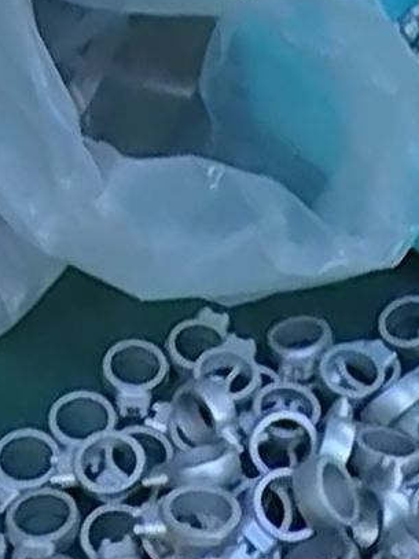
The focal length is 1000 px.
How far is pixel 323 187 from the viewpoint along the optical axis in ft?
1.261

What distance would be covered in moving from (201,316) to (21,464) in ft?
0.319

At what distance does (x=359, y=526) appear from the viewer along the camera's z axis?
1.123 ft

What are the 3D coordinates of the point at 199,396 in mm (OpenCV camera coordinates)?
(-3, 42, 360)

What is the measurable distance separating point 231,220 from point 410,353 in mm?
113

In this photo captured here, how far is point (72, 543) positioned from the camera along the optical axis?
0.342 m

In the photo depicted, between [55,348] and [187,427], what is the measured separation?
0.228ft

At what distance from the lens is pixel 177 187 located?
0.319 metres

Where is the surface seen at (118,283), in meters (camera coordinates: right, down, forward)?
(-0.029, 0.002, 0.318)

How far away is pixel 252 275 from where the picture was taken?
342 millimetres

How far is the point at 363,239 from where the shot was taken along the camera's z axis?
355mm

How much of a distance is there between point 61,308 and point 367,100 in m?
0.141

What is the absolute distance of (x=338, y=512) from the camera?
32.9 centimetres

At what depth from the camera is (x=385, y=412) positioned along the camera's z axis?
0.374 m

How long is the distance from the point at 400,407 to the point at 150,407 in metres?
0.095

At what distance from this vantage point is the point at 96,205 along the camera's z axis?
28.4cm

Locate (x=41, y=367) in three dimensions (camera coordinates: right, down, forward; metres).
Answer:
(-0.068, 0.036, 0.405)

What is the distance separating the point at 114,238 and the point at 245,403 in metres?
0.105
